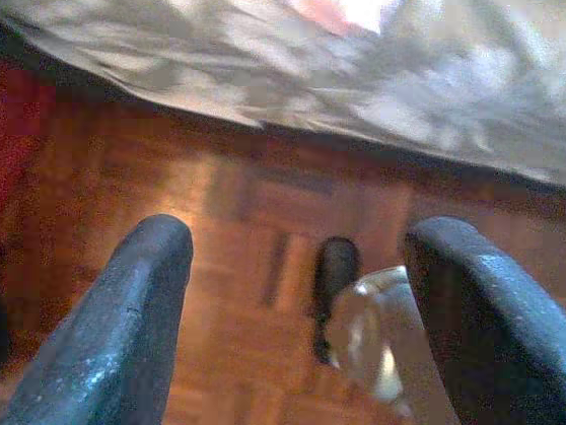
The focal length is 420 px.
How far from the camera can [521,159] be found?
47.0 centimetres

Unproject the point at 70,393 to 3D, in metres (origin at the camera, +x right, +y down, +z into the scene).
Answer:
(-0.027, 0.023, 0.051)

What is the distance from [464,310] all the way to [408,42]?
27.0 centimetres

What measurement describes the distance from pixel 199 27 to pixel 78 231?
46.1cm

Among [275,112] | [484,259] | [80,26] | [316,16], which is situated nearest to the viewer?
[484,259]

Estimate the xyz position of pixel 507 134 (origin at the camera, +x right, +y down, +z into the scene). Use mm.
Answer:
(224, -78, 413)

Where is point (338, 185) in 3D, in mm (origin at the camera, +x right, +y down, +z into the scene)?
(89, -45, 674)

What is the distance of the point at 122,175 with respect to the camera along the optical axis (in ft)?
2.146

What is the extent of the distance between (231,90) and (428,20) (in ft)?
0.714

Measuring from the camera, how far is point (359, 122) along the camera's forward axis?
1.465ft

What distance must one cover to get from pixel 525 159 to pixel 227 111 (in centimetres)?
35.5

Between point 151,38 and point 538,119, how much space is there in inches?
13.84

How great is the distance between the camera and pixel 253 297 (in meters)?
0.671

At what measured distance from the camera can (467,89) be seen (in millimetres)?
345

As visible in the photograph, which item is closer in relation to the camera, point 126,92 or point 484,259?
point 484,259

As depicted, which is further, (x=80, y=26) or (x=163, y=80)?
(x=163, y=80)

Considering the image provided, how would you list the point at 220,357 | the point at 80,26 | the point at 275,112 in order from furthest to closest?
the point at 220,357 → the point at 275,112 → the point at 80,26

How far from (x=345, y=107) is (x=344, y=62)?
8.3 cm

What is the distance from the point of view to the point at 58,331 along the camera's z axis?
59 mm

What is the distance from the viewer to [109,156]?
0.652 m

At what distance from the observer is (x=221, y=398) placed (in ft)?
2.203

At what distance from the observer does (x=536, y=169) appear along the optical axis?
500 millimetres

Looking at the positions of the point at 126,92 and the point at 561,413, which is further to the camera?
the point at 126,92
